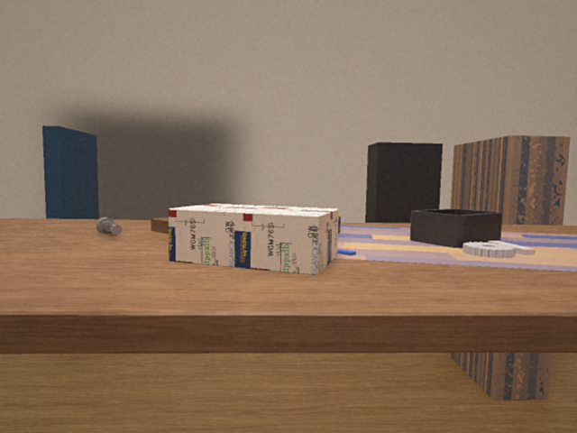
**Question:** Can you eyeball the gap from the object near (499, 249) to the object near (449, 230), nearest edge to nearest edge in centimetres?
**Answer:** 1.2

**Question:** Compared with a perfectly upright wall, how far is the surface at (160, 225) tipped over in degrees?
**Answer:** 1

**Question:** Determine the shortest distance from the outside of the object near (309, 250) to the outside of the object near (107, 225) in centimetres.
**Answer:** 16.2

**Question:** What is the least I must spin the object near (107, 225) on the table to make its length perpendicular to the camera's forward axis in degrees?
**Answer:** 50

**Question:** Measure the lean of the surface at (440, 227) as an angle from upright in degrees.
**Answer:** 0

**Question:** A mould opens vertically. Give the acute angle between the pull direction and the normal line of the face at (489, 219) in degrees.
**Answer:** 90

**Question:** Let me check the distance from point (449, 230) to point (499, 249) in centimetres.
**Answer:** 7.9

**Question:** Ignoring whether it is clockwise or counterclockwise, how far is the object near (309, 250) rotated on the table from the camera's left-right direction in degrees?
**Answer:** 18

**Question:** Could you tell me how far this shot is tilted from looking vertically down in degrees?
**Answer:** 85

